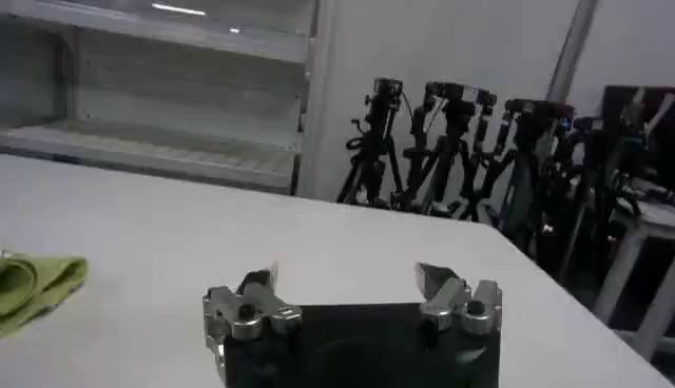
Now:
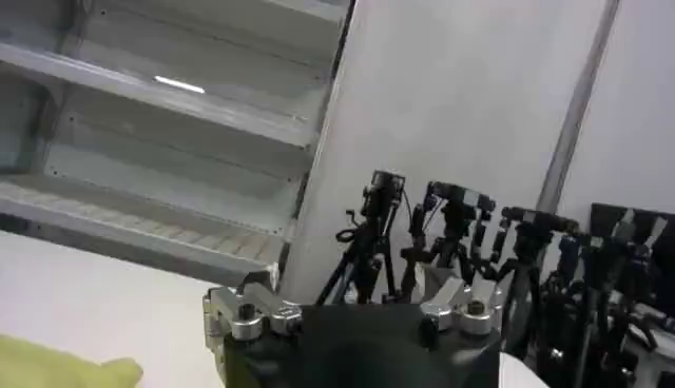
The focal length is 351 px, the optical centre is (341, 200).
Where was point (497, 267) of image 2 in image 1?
[500, 159]
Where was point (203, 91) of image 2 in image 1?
[203, 13]
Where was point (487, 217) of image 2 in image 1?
[489, 112]
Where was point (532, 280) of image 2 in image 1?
[531, 168]
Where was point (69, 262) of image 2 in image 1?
[124, 181]
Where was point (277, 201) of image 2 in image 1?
[289, 118]
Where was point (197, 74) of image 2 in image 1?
[192, 0]
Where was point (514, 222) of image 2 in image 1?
[516, 114]
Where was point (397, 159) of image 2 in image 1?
[399, 65]
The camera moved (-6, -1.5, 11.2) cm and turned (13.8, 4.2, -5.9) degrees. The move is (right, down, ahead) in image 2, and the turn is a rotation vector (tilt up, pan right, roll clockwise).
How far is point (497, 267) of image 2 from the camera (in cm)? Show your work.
Same point in image 1: (500, 159)
Lens distortion: small
With the camera's turn undone = (500, 159) rotated by (-13.8, -4.2, 5.9) degrees = (470, 259)
Shift in x = 470 - 497 = -27 px
Pixels from centre = 470 - 341 = 129 px
Depth = (focal length * move right - pixels from centre * move ahead) / shift = (351 * (-6) - 129 * 11.2) / (-27) = (-2106 - 1444.8) / (-27) = -3550.8 / (-27) = 131.5 cm
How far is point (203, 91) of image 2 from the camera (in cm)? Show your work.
Same point in image 1: (203, 13)
Lens distortion: small
With the camera's turn undone = (203, 13) rotated by (-13.8, -4.2, 5.9) degrees = (202, 94)
Shift in y = 94 - 91 = 3 px, too small to triangulate
Depth by eye ≈ 125.0 cm
